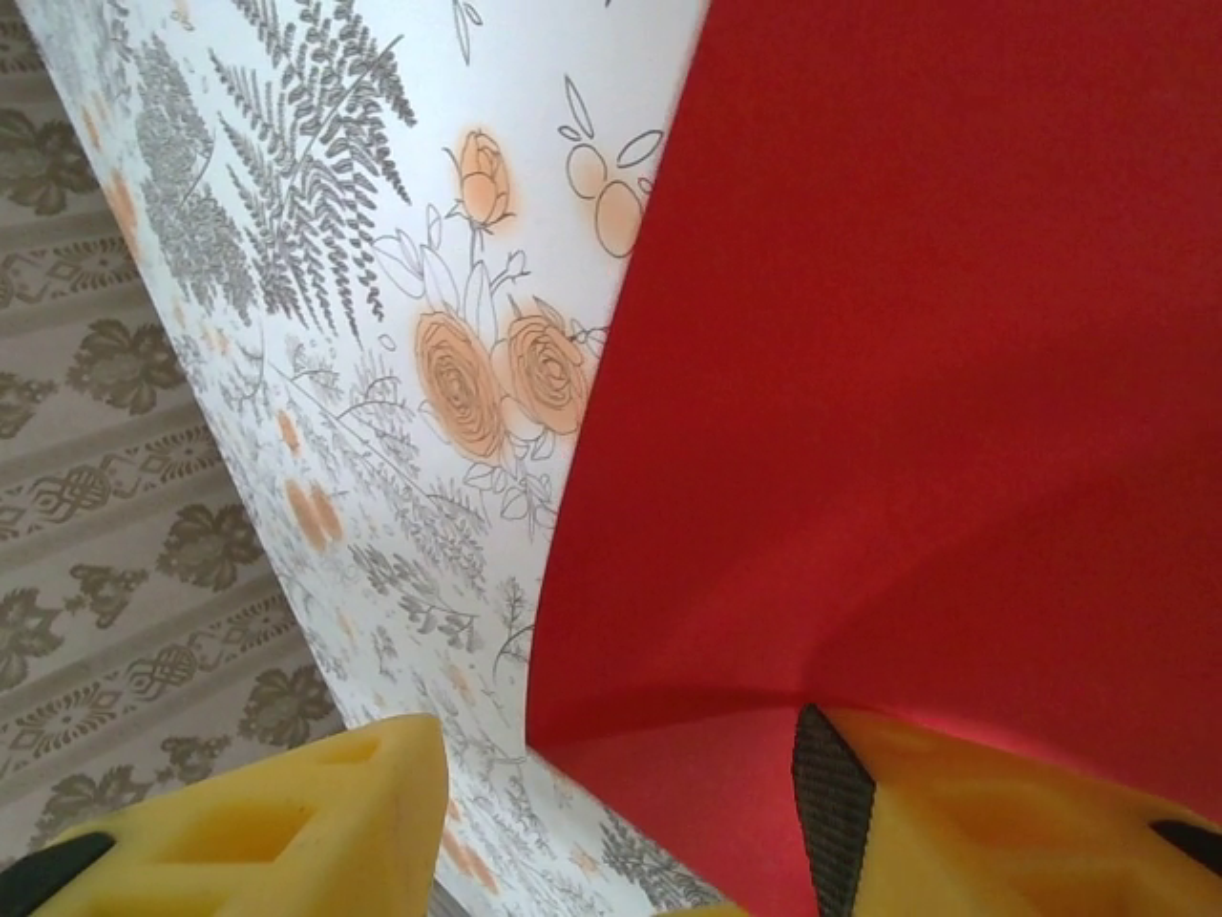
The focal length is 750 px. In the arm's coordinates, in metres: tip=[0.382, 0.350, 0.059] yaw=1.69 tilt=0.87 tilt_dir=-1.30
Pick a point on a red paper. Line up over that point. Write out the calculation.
Red paper: at (898, 469)
Going straight down, the gripper lands at: (800, 611)
Gap right in the picture ≈ 0.008 m
Gap up in the picture ≈ 0.027 m
Picture right, in the arm's axes = (cos(yaw), sin(yaw)) = (cos(1.69), sin(1.69)) = (-0.119, 0.993)
Picture up, in the arm's axes = (-sin(yaw), cos(yaw)) = (-0.993, -0.119)
Move = gap right × picture right + gap up × picture up = 0.008 × (-0.119, 0.993) + 0.027 × (-0.993, -0.119) = (-0.028, 0.005) m
Goal = tip + move = (0.382, 0.350) + (-0.028, 0.005) = (0.354, 0.355) m
Length of the move = √((-0.028)² + 0.005²) = 0.028 m
Lined up before moving (within 0.02 m)? 0.028 ≥ 0.02, so no
